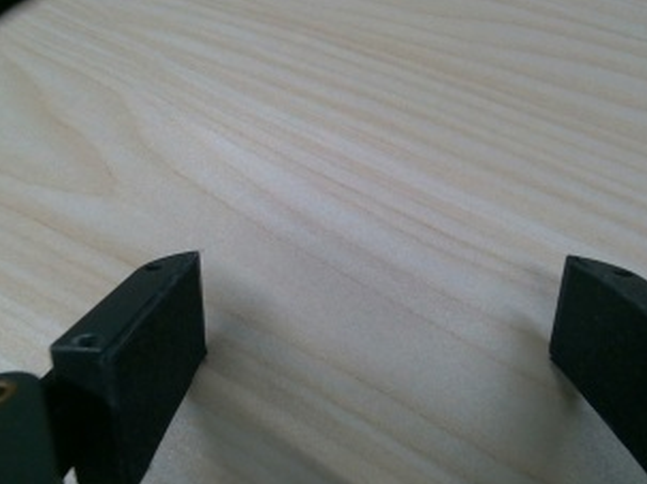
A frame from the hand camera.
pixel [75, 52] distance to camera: 6.1 inches
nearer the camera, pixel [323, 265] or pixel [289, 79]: Pixel [323, 265]
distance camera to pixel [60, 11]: 6.5 inches
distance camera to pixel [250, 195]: 4.9 inches
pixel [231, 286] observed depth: 4.4 inches
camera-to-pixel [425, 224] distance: 4.7 inches
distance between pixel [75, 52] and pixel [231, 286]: 4.1 inches
